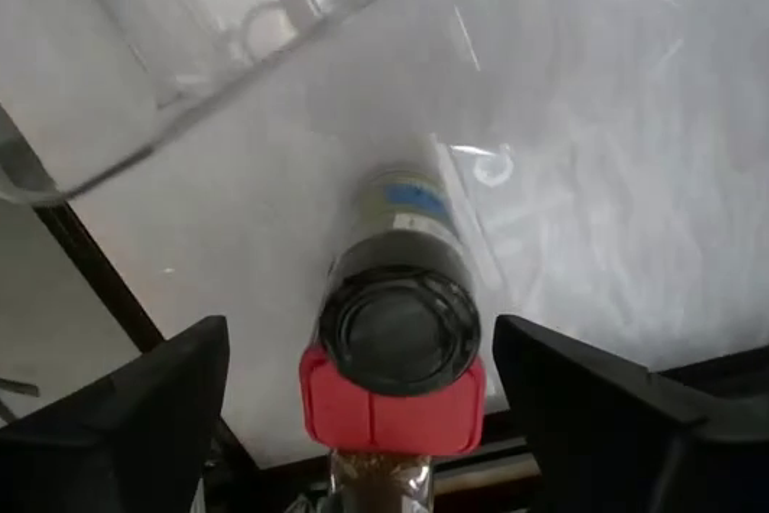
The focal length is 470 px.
(1) In the approach direction, what's the distance between the fingertips and the dark-lidded jar at [401, 324]? Answer in inches.
Solution: 0.7 inches
(2) Would the tool's pointing direction hit within 0.93 inches of the dark-lidded jar at [401, 324]?
1) Yes
2) No
Solution: 1) Yes
